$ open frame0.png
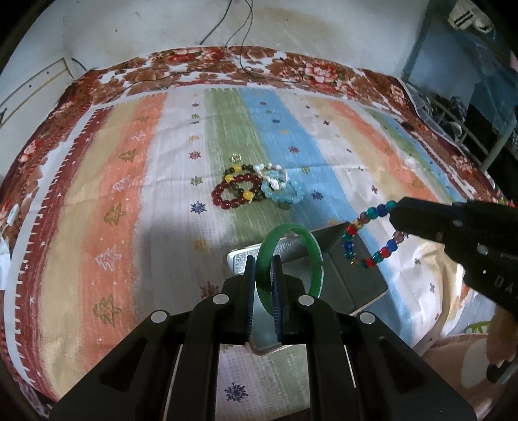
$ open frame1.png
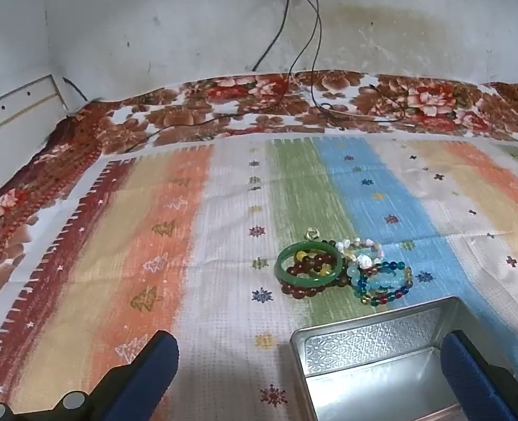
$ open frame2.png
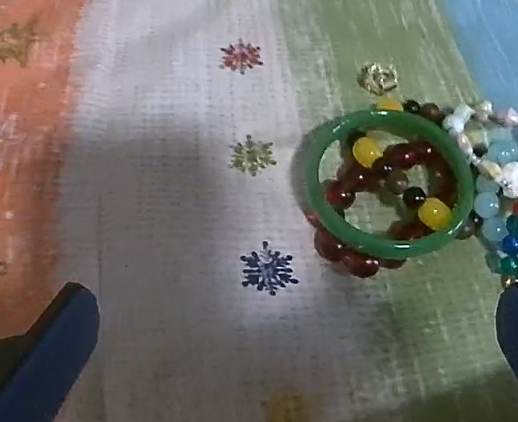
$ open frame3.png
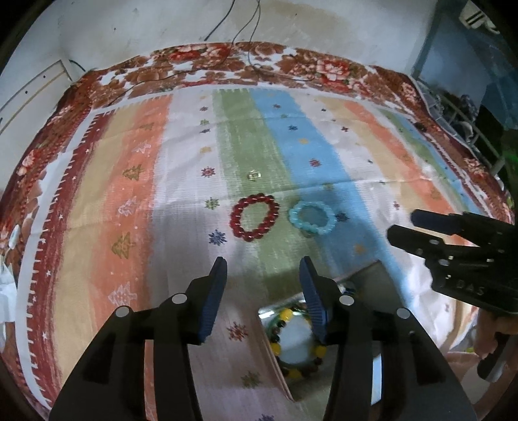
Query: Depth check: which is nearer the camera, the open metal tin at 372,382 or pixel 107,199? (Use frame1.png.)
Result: open metal tin at 372,382
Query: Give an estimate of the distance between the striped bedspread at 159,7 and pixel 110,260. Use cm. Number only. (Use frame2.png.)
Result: 15.5
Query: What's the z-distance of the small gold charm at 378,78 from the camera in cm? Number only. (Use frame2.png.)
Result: 24.8
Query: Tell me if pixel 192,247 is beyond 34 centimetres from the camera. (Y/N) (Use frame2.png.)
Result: N
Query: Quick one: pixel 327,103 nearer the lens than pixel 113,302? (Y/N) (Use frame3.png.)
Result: N
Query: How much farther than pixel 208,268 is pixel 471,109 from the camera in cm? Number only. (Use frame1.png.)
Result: 50.2
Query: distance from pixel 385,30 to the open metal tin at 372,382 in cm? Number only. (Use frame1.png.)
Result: 114.1
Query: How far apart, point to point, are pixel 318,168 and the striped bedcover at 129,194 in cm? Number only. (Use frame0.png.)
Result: 33.0
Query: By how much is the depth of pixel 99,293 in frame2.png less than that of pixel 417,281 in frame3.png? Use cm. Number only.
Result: 4.6
